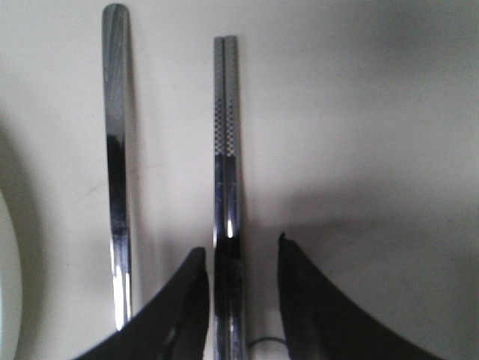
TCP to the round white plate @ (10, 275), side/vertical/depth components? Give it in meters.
0.086 meters left; 0.013 meters down; 0.016 meters forward
